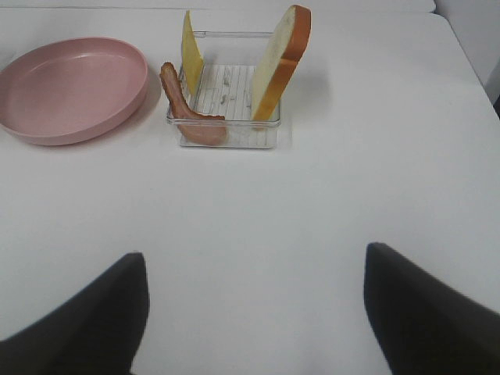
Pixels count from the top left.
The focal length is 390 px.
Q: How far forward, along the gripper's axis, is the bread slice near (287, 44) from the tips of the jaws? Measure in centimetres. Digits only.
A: 33.5
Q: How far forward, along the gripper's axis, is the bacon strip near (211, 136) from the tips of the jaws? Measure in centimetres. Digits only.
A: 35.1
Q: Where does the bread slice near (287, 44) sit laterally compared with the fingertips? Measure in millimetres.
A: right by 46
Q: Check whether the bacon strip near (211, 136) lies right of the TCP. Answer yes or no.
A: no
